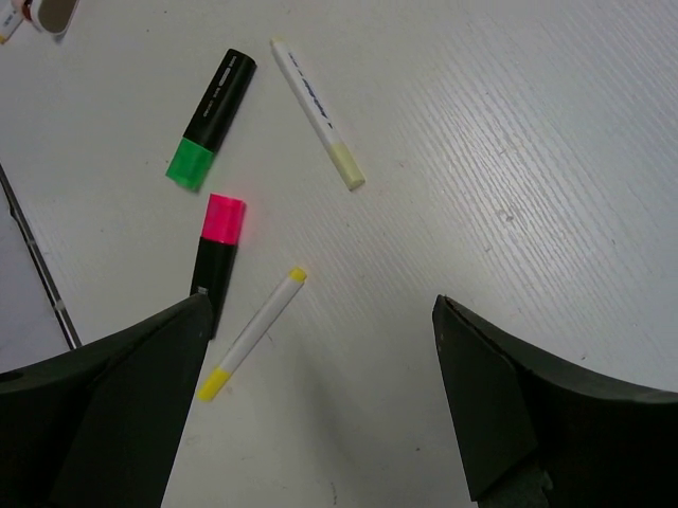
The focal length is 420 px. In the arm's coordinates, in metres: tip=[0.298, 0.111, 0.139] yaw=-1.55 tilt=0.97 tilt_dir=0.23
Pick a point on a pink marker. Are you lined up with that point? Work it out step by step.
Pink marker: at (217, 255)
Spot straight below the gripper: (385, 295)
Offset right in the image: about -0.118 m
Offset up in the image: about 0.025 m
Image right, in the arm's axes = (cos(yaw), sin(yaw)) = (cos(-1.55), sin(-1.55)) = (0.021, -1.000)
Image up, in the arm's axes = (-sin(yaw), cos(yaw)) = (1.000, 0.021)
Move = offset right * image right + offset up * image up = -0.118 * (0.021, -1.000) + 0.025 * (1.000, 0.021) = (0.023, 0.119) m
Target = tip + move = (0.298, 0.111) + (0.023, 0.119) = (0.321, 0.230) m
Distance to move = sqrt(0.023^2 + 0.119^2) = 0.121 m
Lined up (within 0.02 m)? 0.121 >= 0.02, so no
